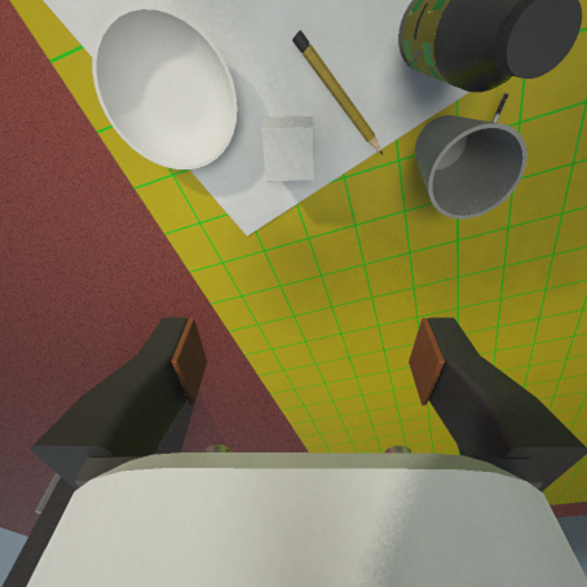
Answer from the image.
(1) how far in front of the tool tip is the bottle, along the approach
A: 13.1 centimetres B: 19.3 centimetres C: 28.4 centimetres
Solution: A
(2) Camera view: the bolt left or right of the gripper?
A: right B: left
Solution: A
(3) How far must the end effector move forward until its tips are level with the bolt?
A: 27.1 centimetres B: 6.4 centimetres C: 3.1 centimetres D: 13.2 centimetres
Solution: A
(4) Would you say the cup is less than 20 centimetres from the gripper's fingertips?
A: Yes B: No
Solution: B
(5) How far do the arm's fingertips sit from the cube?
A: 5.2 centimetres B: 10.9 centimetres C: 23.0 centimetres
Solution: C
(6) Is the separation between the bowl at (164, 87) and the tool tip below 10 centimetres?
A: No B: Yes
Solution: A
